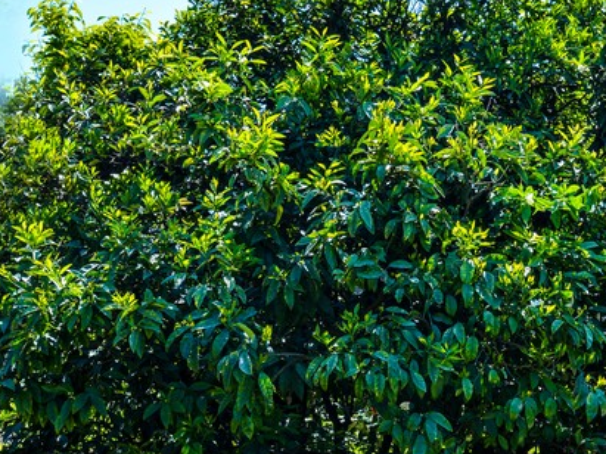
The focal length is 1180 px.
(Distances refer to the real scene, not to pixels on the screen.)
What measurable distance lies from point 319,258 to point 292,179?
493mm

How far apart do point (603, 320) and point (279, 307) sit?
2018mm

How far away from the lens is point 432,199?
6.56 metres

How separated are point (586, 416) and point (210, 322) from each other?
227 cm

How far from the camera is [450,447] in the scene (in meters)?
6.42

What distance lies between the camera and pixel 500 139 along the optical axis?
6.64 metres

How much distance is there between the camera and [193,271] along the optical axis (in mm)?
6593

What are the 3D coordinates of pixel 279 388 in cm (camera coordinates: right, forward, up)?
(-13, 671, -91)

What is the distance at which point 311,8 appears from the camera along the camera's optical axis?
8.24 meters

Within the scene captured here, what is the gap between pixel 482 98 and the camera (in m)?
7.83

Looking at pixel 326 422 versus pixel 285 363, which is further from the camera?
pixel 326 422

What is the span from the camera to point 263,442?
695cm

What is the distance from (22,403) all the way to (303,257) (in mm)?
1784

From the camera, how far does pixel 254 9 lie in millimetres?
8411

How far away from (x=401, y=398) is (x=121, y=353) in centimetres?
166

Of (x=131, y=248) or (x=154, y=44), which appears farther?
(x=154, y=44)

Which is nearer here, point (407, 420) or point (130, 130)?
point (407, 420)

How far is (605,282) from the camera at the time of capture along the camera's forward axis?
693 cm

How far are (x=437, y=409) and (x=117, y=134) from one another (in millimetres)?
2641

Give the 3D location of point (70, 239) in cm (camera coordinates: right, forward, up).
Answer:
(-142, 743, -8)

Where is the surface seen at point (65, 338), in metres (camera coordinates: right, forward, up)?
(-1.30, 6.62, -0.61)
